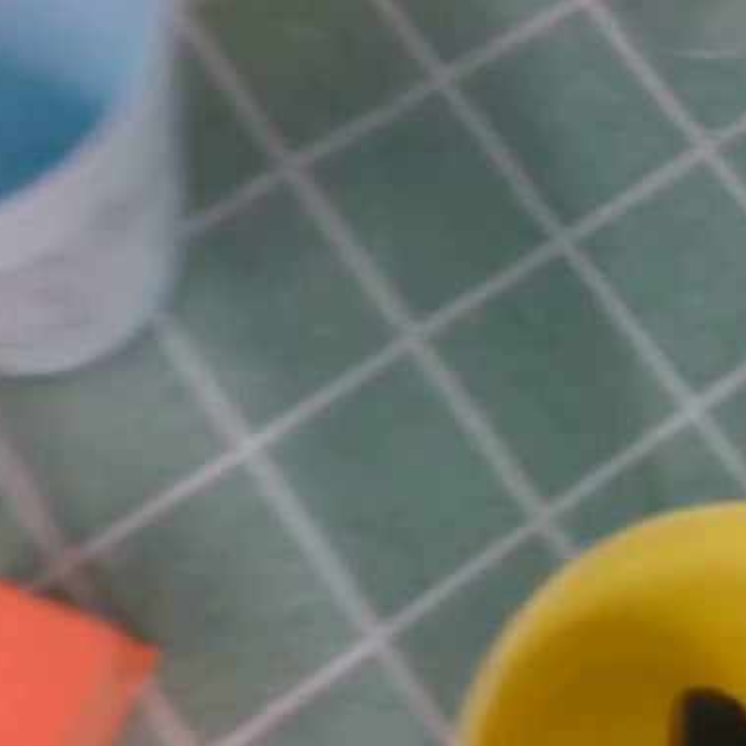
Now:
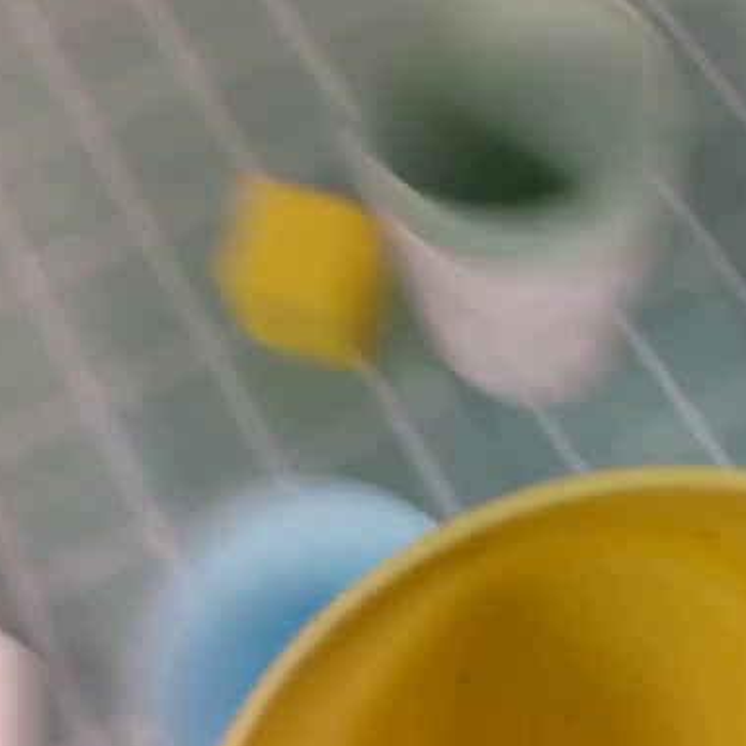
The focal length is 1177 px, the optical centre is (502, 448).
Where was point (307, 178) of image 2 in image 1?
out of view
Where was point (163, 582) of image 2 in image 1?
out of view
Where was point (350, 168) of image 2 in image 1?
out of view
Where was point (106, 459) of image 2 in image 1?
out of view
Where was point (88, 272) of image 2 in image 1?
out of view
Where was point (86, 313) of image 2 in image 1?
out of view
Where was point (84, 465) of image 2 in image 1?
out of view
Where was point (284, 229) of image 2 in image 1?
out of view
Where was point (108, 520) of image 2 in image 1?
out of view
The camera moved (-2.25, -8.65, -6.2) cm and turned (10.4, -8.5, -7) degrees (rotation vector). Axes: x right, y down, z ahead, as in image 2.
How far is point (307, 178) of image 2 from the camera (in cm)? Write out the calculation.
Match in image 1: out of view, so can't triangulate
Depth ≈ 41.6 cm
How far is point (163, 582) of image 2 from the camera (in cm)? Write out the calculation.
Match in image 1: out of view, so can't triangulate
Depth ≈ 35.4 cm
